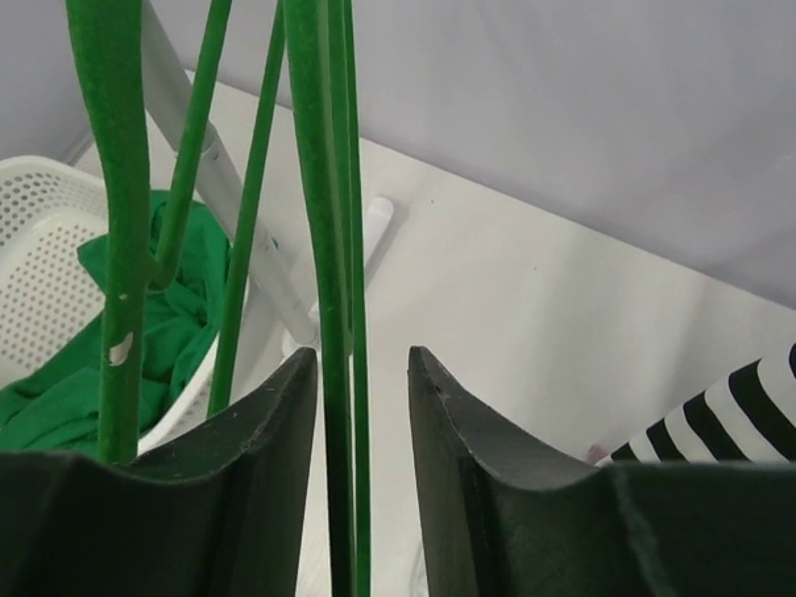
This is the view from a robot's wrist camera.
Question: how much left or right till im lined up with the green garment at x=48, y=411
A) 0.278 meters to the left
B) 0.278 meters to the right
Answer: A)

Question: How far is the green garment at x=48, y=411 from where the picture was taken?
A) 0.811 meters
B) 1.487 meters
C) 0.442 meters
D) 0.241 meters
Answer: C)

